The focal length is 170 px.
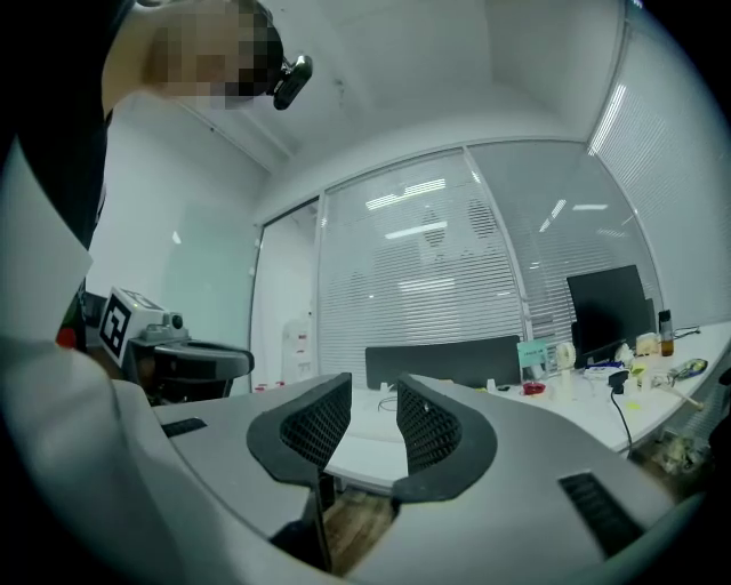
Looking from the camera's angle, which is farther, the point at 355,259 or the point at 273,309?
the point at 273,309

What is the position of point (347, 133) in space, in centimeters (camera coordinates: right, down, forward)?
(-25.0, -183.8, 159.0)

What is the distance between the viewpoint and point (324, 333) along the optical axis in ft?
3.76

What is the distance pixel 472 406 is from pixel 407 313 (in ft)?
3.02

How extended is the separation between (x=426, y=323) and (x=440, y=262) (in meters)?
0.36

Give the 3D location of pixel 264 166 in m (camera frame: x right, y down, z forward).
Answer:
(-1.467, -1.743, 1.885)

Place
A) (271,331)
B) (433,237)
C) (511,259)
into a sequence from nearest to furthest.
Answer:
(511,259) → (433,237) → (271,331)

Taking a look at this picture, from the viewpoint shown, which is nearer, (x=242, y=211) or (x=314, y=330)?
(x=314, y=330)

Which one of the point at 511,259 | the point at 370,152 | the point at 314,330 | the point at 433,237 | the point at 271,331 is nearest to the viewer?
the point at 511,259

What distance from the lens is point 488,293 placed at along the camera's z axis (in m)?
0.81

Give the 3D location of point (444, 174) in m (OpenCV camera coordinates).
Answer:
(0.550, -0.849, 1.058)

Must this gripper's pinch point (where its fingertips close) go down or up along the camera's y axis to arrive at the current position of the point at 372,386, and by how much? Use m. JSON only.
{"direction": "down", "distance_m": 0.475}

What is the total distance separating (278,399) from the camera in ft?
0.23

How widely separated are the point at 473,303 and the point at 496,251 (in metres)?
0.33

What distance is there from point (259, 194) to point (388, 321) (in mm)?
2300

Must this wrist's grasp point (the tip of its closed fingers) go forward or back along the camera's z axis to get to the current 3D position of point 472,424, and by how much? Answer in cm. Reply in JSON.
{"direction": "back", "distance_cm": 5.5}

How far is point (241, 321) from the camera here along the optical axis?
1480 millimetres

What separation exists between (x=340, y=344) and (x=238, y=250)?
1.52 metres

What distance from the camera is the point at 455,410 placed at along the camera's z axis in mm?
62

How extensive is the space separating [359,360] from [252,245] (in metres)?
1.73

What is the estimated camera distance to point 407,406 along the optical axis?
0.09m

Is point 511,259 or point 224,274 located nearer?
point 511,259

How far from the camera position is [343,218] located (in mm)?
1323

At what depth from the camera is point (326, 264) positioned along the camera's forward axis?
4.191ft

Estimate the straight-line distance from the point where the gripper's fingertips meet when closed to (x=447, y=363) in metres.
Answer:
0.81

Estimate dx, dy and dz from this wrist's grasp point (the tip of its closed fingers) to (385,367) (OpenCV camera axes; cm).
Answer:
(9.3, 35.6, 76.6)

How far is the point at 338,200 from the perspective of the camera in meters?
1.40
